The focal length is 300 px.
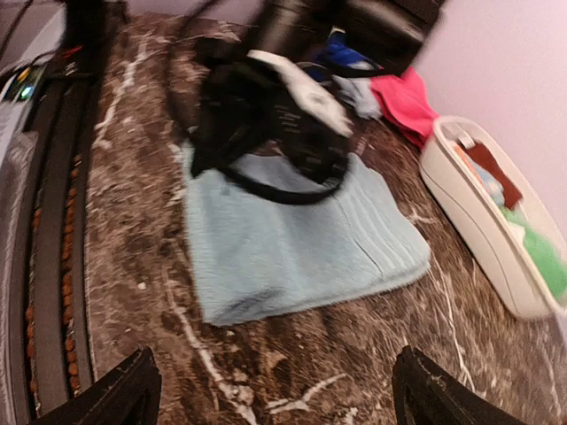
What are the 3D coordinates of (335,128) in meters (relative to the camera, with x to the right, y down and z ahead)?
(0.030, -0.042, 0.146)

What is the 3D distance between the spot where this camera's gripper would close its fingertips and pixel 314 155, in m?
0.097

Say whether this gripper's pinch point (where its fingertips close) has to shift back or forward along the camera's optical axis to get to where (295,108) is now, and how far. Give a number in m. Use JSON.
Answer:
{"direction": "forward", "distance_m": 0.054}

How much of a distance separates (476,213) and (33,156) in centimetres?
50.4

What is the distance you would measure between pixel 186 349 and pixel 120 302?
0.181 ft

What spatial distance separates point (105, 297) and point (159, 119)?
19.4 cm

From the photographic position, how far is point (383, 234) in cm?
28.4

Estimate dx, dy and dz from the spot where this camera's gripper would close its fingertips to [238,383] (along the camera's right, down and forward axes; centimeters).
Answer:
(-2.5, 6.4, 8.9)

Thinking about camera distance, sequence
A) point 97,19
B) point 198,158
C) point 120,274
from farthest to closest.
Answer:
point 97,19 > point 198,158 > point 120,274

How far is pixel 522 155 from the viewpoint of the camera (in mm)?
490

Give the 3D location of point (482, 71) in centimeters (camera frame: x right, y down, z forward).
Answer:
(49.1, -33.6, 55.0)

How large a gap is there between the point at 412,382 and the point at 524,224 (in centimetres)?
42.8

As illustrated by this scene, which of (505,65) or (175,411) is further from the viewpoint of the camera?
(505,65)

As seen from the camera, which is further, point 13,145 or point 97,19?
point 97,19

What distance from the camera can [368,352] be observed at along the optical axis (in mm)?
231

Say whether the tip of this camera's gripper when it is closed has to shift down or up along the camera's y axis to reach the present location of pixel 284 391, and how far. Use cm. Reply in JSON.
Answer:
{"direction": "down", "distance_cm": 7.5}

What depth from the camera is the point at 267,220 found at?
251mm

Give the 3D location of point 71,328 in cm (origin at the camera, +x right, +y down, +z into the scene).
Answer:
(-13.5, 7.7, 16.0)

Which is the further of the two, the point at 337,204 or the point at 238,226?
the point at 337,204

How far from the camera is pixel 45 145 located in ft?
0.732

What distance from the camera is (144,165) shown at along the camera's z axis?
25.6 cm

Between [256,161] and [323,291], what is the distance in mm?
137

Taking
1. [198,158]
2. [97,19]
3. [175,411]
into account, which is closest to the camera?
[175,411]

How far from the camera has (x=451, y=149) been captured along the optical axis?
34.8 cm

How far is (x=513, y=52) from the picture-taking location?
46.6cm

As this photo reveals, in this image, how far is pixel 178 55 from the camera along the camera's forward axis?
0.384 m

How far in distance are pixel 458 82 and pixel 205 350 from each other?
78.2 centimetres
